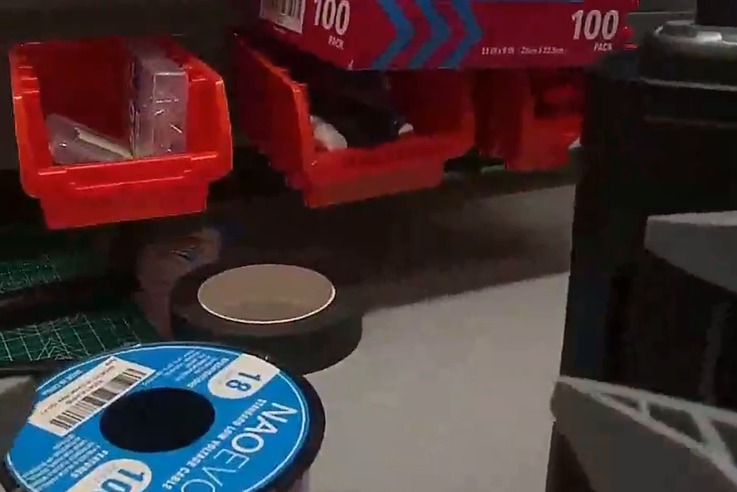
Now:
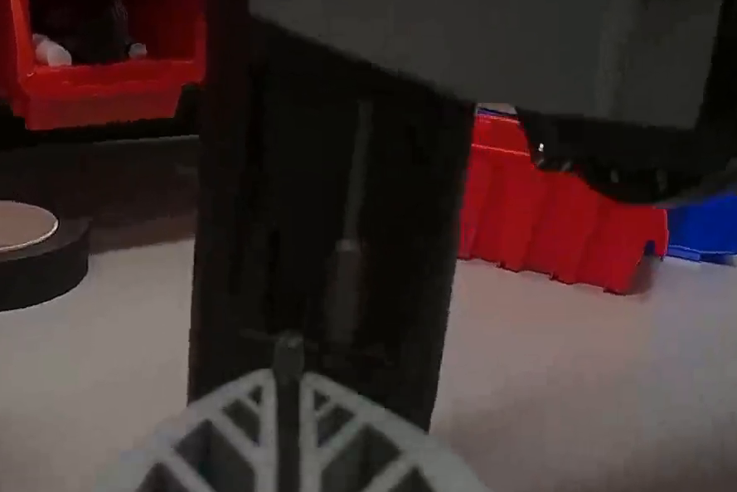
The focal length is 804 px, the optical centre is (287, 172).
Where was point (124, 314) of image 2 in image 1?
[403, 380]
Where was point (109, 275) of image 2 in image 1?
[380, 337]
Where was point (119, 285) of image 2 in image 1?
[393, 351]
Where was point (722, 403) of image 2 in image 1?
out of view
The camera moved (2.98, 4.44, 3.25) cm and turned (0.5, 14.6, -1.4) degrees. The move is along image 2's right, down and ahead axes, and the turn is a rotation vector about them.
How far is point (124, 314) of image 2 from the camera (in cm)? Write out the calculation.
Match in image 1: (403, 380)
Lens distortion: small
With the camera's turn undone = (403, 380) rotated by (-0.5, -14.6, 1.4) degrees = (192, 387)
Parallax in y = 387 − 314 = 73 px
Pixels from centre = 387 − 172 = 215 px
Depth = (focal length × move down − pixels from centre × move ahead) ÷ parallax = (804 × 4.44 − 215 × 3.25) ÷ 73 = (3569.76 − 698.75) ÷ 73 = 2871.01 ÷ 73 = 39.3 cm
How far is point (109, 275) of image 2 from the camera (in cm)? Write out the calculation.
Match in image 1: (380, 337)
Lens distortion: small
With the camera's turn undone = (380, 337) rotated by (-0.5, -14.6, 1.4) degrees = (170, 345)
Parallax in y = 345 − 275 = 70 px
Pixels from centre = 345 − 172 = 173 px
Depth = (focal length × move down − pixels from centre × move ahead) ÷ parallax = (804 × 4.44 − 173 × 3.25) ÷ 70 = (3569.76 − 562.25) ÷ 70 = 3007.51 ÷ 70 = 43.0 cm
